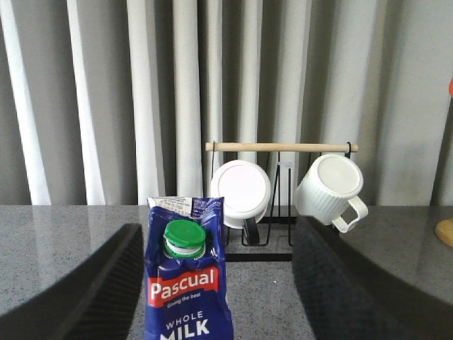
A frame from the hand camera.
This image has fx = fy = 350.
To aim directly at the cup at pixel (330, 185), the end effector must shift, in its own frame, down.
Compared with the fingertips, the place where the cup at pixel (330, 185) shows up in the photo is higher.
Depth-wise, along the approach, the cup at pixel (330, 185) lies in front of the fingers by 348 millimetres.
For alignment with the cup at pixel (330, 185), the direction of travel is right.
